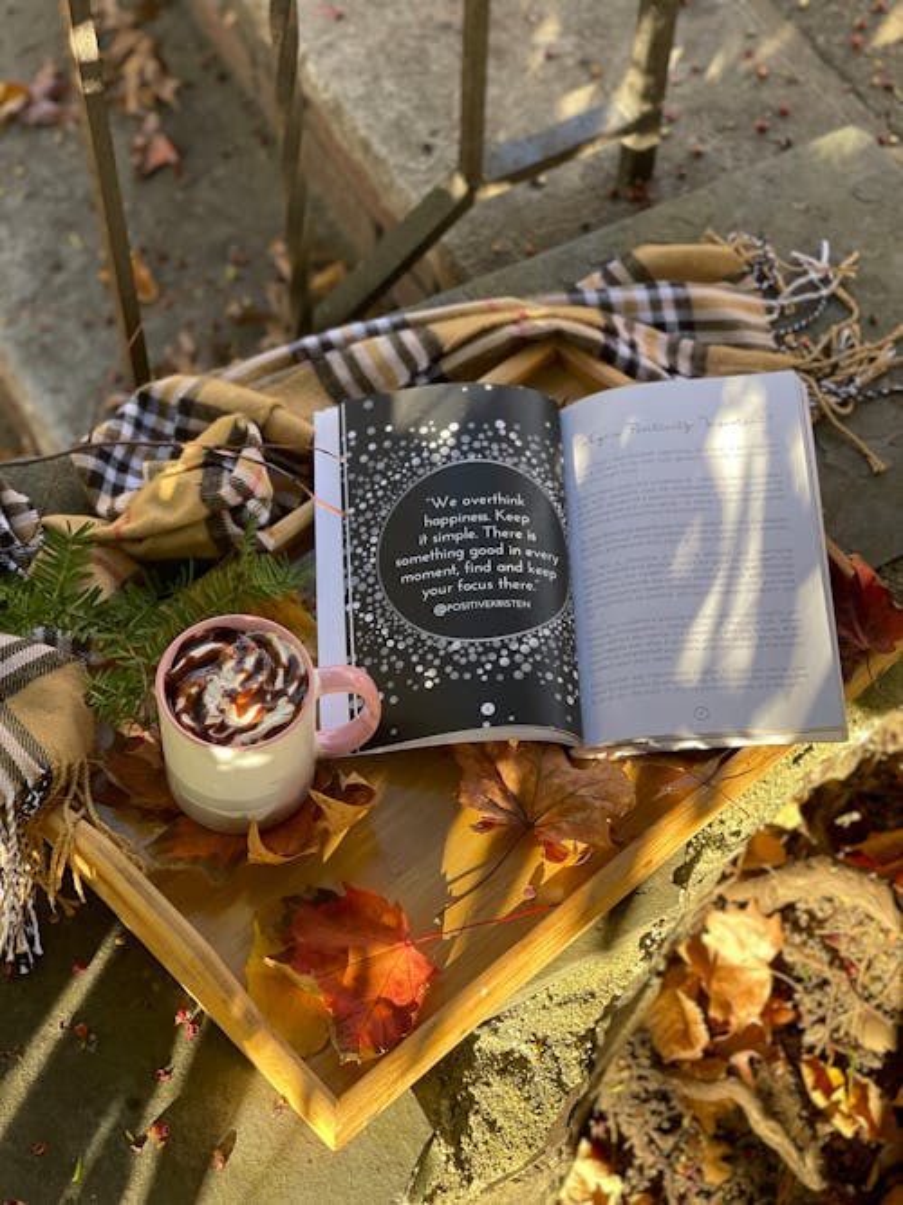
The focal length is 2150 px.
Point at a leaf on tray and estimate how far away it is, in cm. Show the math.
Location: (544, 795)
Edge pixels: (461, 768), (620, 815)
Span in pixels = sqrt((620 - 461)**2 + (815 - 768)**2) = 166 px
Actual span ~ 8.7 cm
Distance = focal length * actual span / span in pixels = 2150 * 8.7 / 166 = 112.7 cm
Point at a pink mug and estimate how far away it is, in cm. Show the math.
Location: (266, 757)
Edge pixels: (174, 795), (365, 672)
Span in pixels = sqrt((365 - 174)**2 + (795 - 672)**2) = 227 px
Actual span ~ 11.6 cm
Distance = focal length * actual span / span in pixels = 2150 * 11.6 / 227 = 109.9 cm
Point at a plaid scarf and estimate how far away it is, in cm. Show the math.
Location: (273, 398)
Edge pixels: (83, 479), (847, 268)
Span in pixels = sqrt((847 - 83)**2 + (479 - 268)**2) = 793 px
Actual span ~ 49.8 cm
Distance = focal length * actual span / span in pixels = 2150 * 49.8 / 793 = 135.0 cm
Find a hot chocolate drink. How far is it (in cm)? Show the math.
Location: (235, 685)
Edge pixels: (165, 689), (307, 680)
Span in pixels = sqrt((307 - 165)**2 + (689 - 680)**2) = 142 px
Actual span ~ 7.2 cm
Distance = focal length * actual span / span in pixels = 2150 * 7.2 / 142 = 109.0 cm
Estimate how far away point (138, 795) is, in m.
1.131
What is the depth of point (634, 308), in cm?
143.2
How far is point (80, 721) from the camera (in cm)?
114.4
